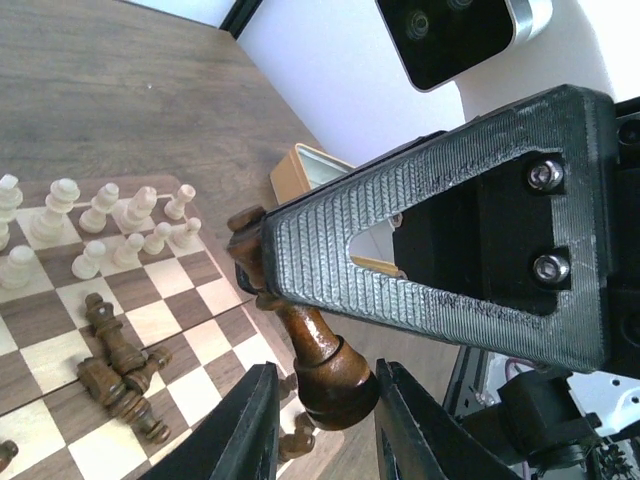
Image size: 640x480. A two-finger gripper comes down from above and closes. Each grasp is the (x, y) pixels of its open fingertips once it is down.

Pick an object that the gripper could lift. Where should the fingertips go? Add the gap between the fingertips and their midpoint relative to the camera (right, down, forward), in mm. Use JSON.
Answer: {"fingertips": [[116, 200], [147, 233]], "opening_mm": 35, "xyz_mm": [-148, -20, 300]}

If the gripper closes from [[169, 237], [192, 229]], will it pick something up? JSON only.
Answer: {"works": true}

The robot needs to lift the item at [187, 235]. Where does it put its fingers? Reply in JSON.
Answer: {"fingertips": [[164, 228], [203, 244]]}

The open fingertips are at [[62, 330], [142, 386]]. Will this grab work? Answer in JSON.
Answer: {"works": false, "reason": "finger_hits_object"}

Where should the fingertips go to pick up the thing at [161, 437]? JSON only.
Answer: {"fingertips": [[76, 417], [156, 331]]}

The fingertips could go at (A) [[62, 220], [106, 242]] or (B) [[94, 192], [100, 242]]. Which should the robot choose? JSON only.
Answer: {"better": "B", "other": "slips"}

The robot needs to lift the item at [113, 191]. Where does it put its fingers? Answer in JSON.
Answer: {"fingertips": [[75, 208], [114, 226]]}

